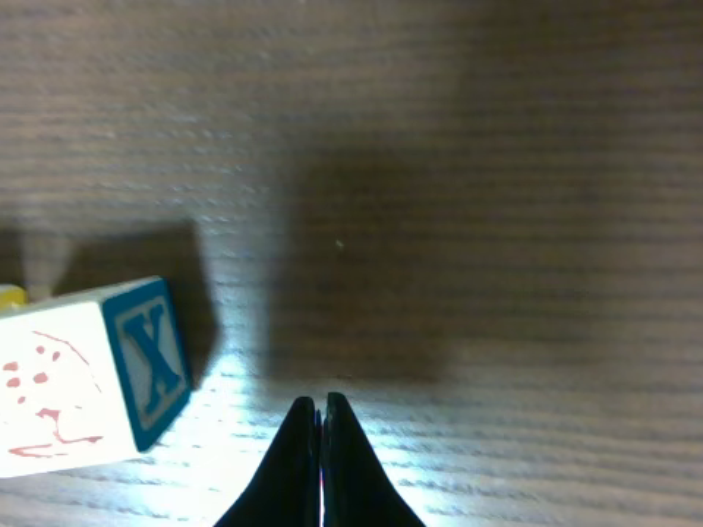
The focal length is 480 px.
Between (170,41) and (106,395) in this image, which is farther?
(170,41)

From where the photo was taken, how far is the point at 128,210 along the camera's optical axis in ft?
0.348

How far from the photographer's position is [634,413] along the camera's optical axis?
0.361 ft

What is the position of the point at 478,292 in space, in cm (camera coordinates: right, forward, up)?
(2.8, 10.7, -0.6)

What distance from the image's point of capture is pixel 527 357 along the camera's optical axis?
0.357ft

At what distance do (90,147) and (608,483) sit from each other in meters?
0.141

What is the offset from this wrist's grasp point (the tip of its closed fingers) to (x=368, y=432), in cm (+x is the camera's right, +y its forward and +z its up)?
(1.2, 1.7, -0.5)

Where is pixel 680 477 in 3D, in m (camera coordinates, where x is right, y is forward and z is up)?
(0.073, 0.112, -0.048)

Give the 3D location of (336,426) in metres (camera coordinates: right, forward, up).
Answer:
(-0.003, 0.077, -0.027)

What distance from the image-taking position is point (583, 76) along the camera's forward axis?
102mm

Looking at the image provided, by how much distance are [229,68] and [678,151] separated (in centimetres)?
9.6

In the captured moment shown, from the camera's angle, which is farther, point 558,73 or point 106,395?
point 558,73

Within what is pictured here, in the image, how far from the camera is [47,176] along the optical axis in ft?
0.346

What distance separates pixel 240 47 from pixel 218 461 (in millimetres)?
97

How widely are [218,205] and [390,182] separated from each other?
0.039 meters

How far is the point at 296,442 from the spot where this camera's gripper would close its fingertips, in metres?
0.023

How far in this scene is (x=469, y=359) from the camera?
10.9 cm

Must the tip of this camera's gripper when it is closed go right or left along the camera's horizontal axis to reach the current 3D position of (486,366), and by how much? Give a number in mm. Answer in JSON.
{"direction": "right", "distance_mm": 38}

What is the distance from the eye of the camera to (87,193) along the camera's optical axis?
10.6 cm

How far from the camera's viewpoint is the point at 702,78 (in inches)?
4.00

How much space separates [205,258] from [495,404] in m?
0.074

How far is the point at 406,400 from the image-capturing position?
11.1 cm

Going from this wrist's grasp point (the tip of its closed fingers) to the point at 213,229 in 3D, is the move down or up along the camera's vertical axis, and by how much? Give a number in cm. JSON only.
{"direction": "up", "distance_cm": 4.2}

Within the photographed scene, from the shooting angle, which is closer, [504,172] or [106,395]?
[106,395]
